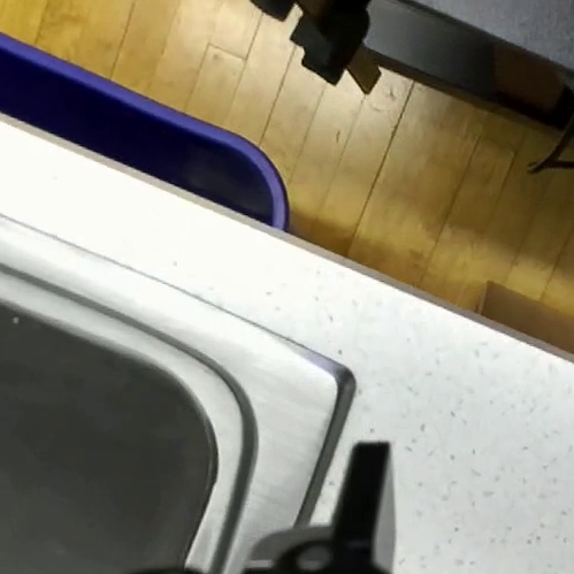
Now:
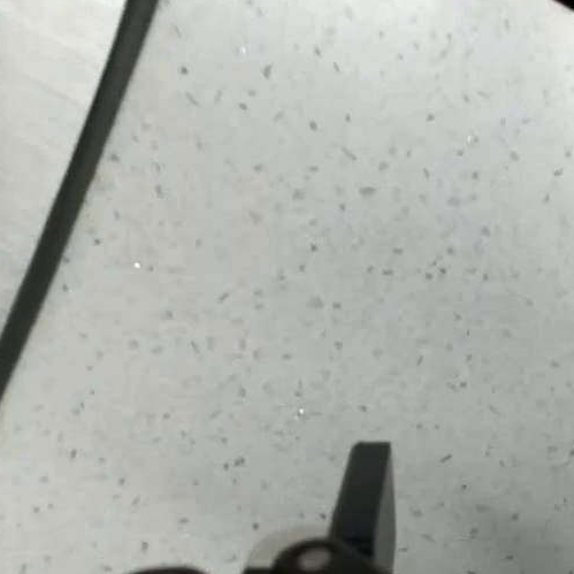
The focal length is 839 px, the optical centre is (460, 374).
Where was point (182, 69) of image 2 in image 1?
[371, 429]
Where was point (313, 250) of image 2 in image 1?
[455, 530]
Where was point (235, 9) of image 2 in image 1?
[401, 393]
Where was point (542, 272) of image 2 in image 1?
out of view
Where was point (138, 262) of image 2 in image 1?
hidden
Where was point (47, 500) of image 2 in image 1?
out of view
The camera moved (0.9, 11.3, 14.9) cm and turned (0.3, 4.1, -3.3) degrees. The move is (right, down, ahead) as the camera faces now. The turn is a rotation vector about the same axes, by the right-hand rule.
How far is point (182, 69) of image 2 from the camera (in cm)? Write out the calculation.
Same point in image 1: (371, 429)
Lens distortion: small
Corrected for the turn = (371, 429) rotated by (-0.3, -4.1, 3.3) degrees = (307, 427)
Parallax in y = 427 - 69 = 358 px
Pixels from centre = 427 - 374 = 53 px
Depth = (focal length * move down - pixels from centre * move ahead) / parallax = (839 * 11.3 - 53 * 14.9) / 358 = (9480.7 - 789.7) / 358 = 8691 / 358 = 24.3 cm
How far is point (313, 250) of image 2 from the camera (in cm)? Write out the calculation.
Same point in image 1: (455, 530)
Lens distortion: small
Corrected for the turn = (455, 530) rotated by (-0.3, -4.1, 3.3) degrees = (386, 533)
Parallax in y = 533 - 250 = 283 px
Pixels from centre = 533 - 374 = 159 px
Depth = (focal length * move down - pixels from centre * move ahead) / parallax = (839 * 11.3 - 159 * 14.9) / 283 = (9480.7 - 2369.1) / 283 = 7111.6 / 283 = 25.1 cm
